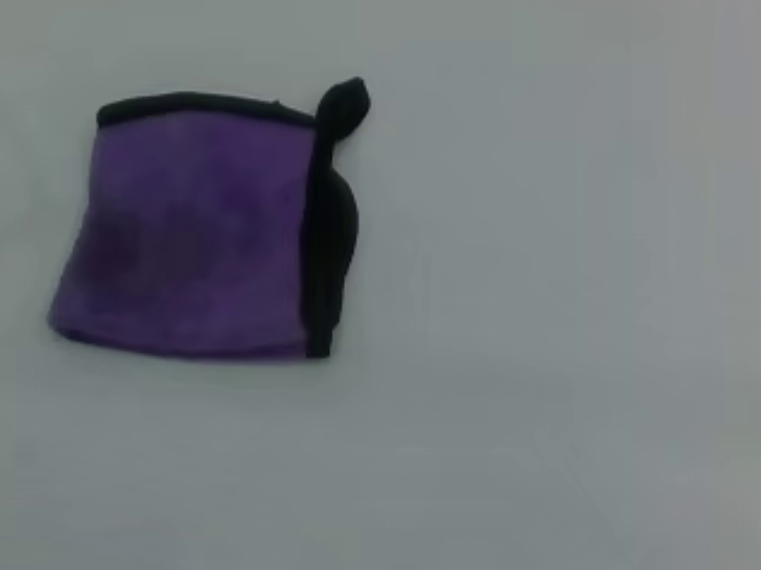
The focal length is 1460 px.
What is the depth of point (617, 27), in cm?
62.1
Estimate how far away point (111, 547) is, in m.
0.527
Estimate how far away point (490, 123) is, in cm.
60.8
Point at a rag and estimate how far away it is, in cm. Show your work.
Pixel: (193, 244)
Edges: (88, 201), (357, 226)
Size in the image = √((357 − 88)² + (226 − 201)²) = 270 px
Physical size ≈ 11.0 cm
Distance from the camera = focal length × physical size / size in the image = 1460 × 11.0 / 270 = 59.5 cm
